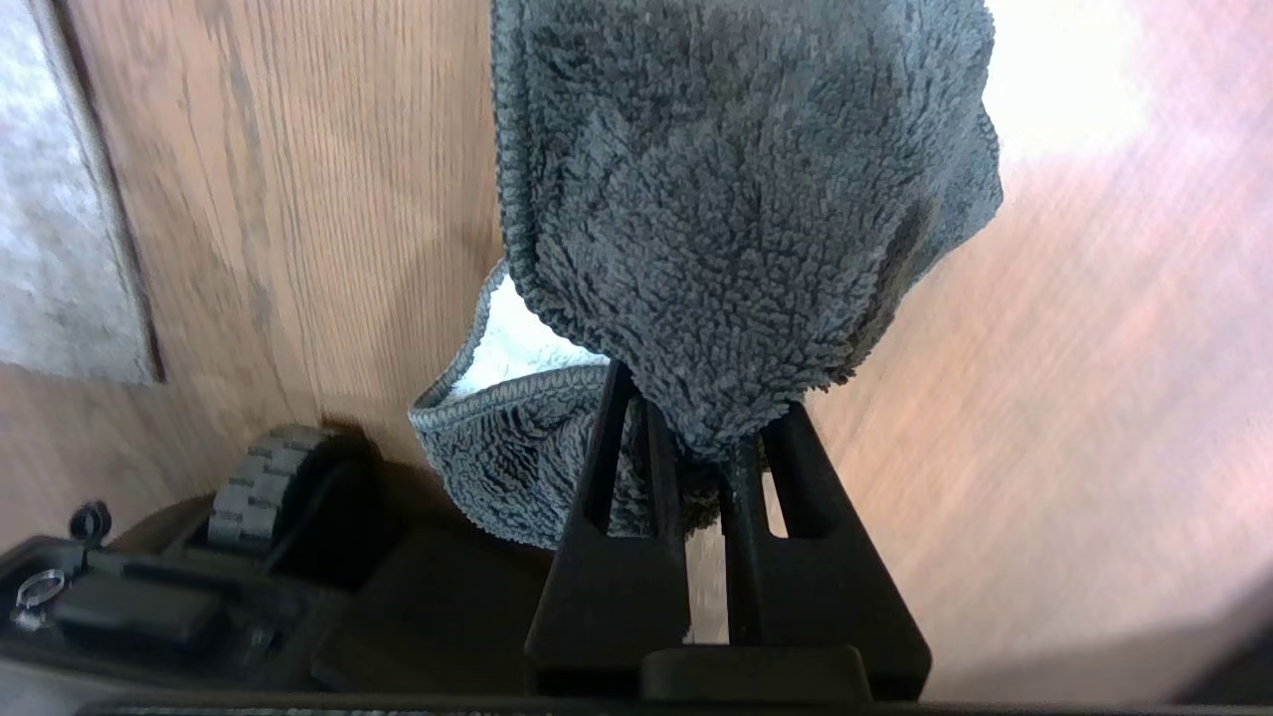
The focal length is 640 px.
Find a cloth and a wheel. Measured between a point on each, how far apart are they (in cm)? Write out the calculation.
Cloth: pixel (77, 334), depth: about 52.4 cm
Wheel: pixel (298, 450), depth: about 47.5 cm
Difference across the image: about 22.7 cm
Depth difference = 52.4 - 47.5 = 4.9 cm
Distance = sqrt(difference across the image^2 + depth difference^2) = sqrt(22.7^2 + 4.9^2) = 23.2 cm
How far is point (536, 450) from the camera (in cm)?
13.4
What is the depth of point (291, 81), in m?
0.397
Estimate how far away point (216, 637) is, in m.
0.364
